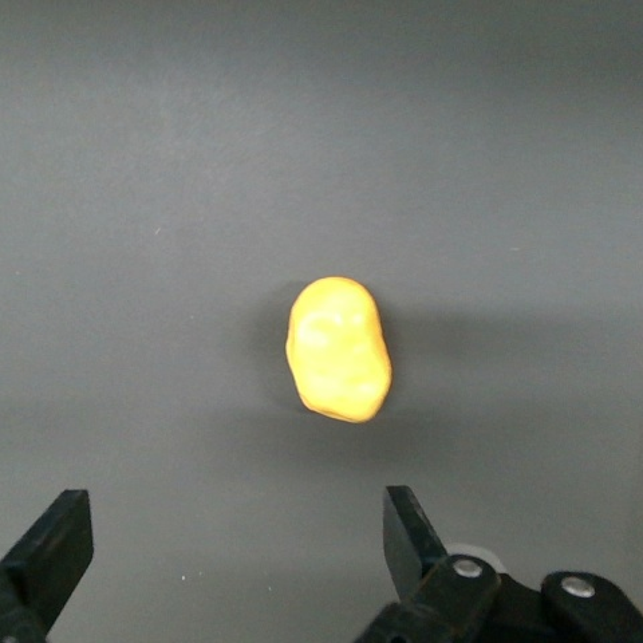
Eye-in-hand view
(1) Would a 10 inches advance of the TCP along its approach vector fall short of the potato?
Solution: nope
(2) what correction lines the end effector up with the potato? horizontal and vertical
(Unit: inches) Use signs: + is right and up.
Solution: [2.0, 1.4]
